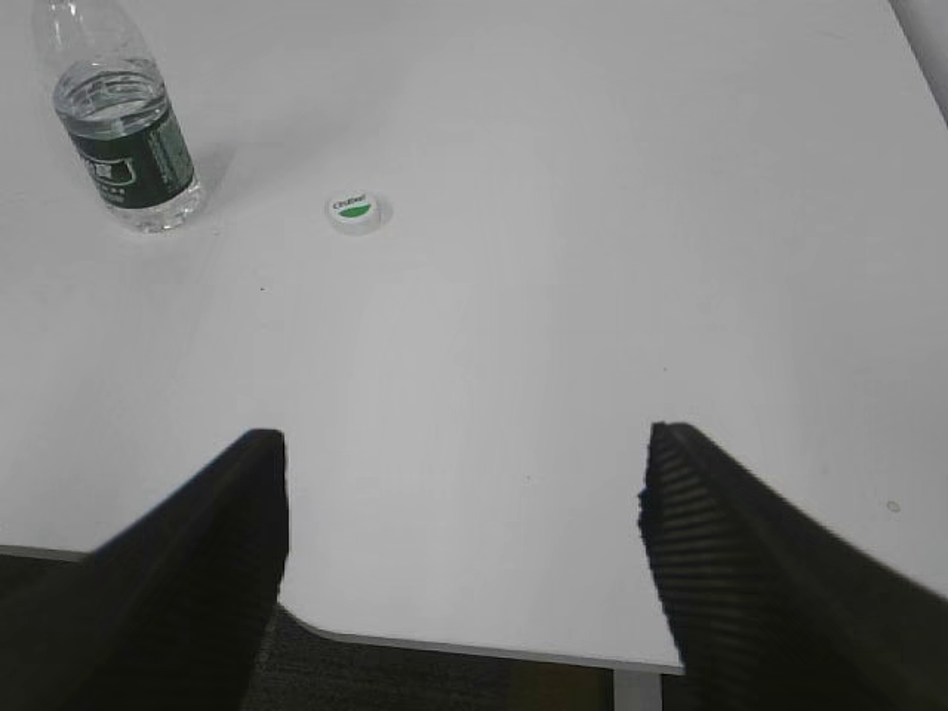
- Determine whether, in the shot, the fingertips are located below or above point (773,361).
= below
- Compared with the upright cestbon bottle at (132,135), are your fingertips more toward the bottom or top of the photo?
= bottom
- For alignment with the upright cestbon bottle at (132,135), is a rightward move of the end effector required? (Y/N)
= N
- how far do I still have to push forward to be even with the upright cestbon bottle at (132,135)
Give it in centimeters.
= 31.5
